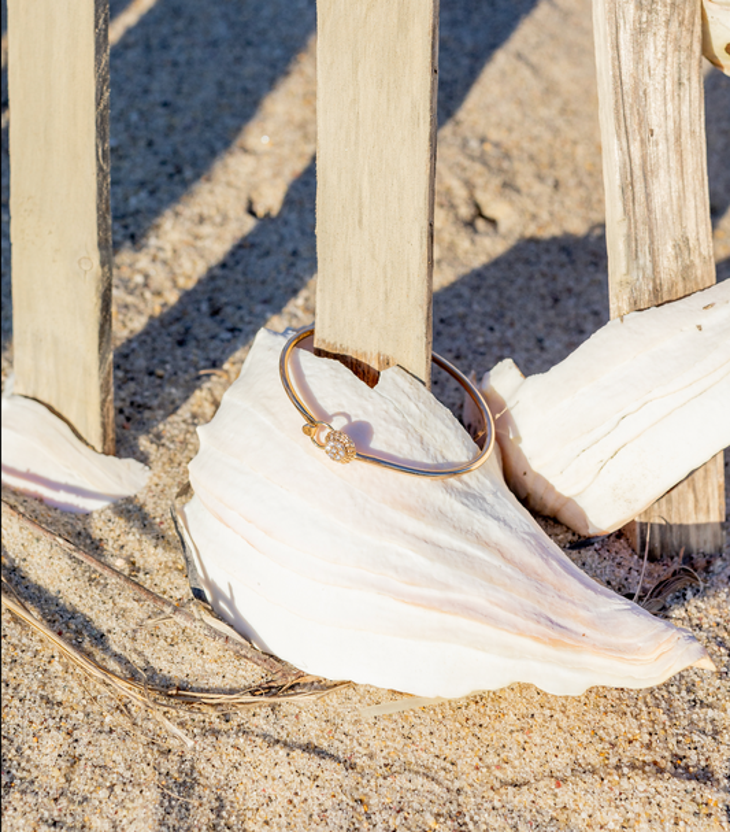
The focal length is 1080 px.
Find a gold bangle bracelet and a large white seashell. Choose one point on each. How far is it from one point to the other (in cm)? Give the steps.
Gold bangle bracelet: at (348, 447), depth: about 31.8 cm
Large white seashell: at (397, 548), depth: about 31.7 cm
Difference in the image plane: about 3.3 cm
Depth difference = 31.8 - 31.7 = 0.1 cm
Straight-line distance = sqrt(difference in the image plane^2 + depth difference^2) = sqrt(3.3^2 + 0.1^2) = 3.3 cm
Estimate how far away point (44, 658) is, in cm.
36.6
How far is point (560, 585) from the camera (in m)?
0.320
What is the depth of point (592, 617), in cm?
31.5
